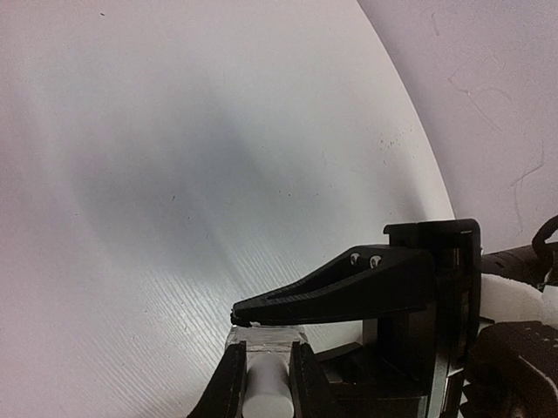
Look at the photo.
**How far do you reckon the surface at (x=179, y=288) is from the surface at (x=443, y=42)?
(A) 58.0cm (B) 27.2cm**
(A)

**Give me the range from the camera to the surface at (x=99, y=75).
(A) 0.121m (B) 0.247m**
(B)

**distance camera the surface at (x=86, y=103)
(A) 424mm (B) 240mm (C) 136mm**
(B)

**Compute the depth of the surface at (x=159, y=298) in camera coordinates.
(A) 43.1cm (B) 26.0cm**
(B)

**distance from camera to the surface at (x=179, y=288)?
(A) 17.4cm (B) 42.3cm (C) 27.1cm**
(C)

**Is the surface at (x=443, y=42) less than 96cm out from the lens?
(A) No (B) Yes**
(B)

